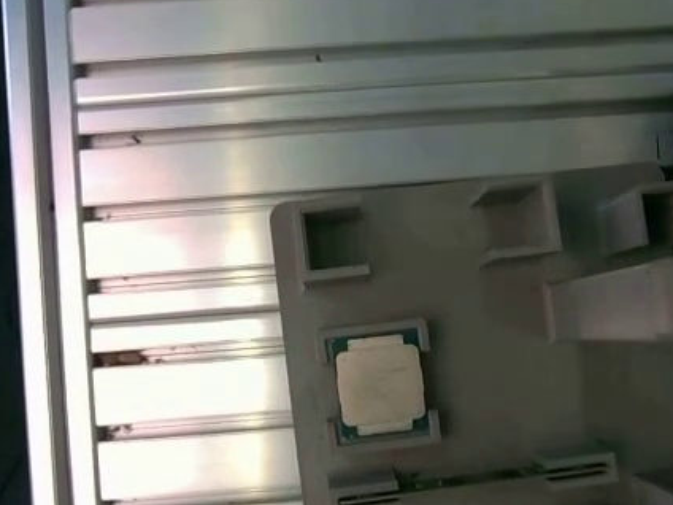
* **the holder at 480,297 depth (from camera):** 13.2 inches
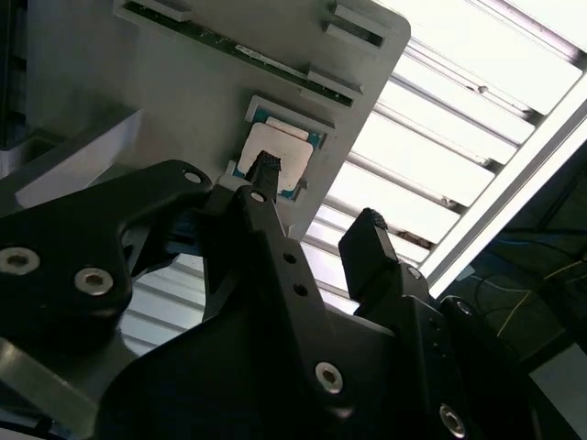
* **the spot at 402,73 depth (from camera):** 9.1 inches
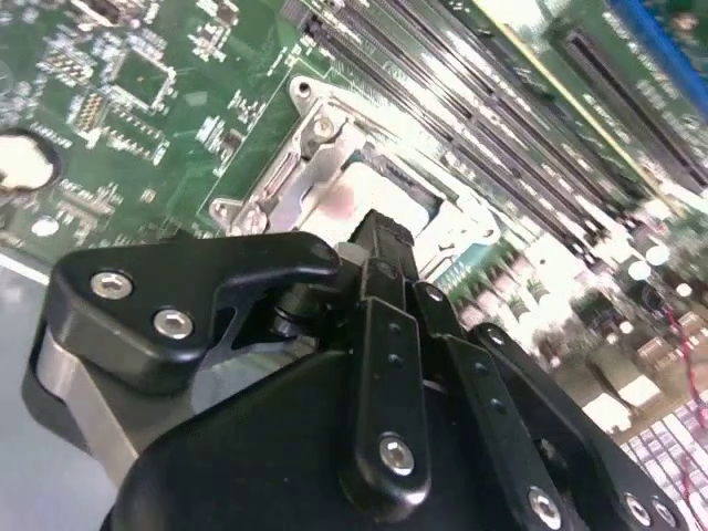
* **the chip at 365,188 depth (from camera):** 6.5 inches
